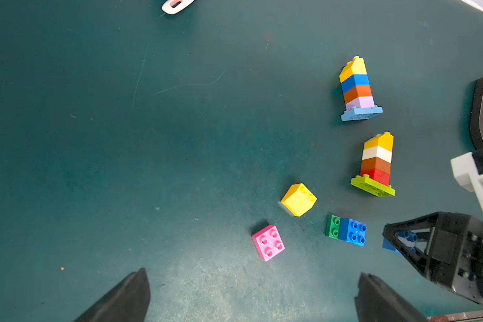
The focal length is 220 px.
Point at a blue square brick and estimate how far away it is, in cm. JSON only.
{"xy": [352, 233], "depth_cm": 32.2}
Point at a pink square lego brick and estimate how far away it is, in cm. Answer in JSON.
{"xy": [266, 239], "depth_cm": 28.3}
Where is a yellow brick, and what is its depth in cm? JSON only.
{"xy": [299, 200], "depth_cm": 30.3}
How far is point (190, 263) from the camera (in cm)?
27.2
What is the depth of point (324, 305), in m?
0.318
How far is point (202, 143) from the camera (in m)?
0.299
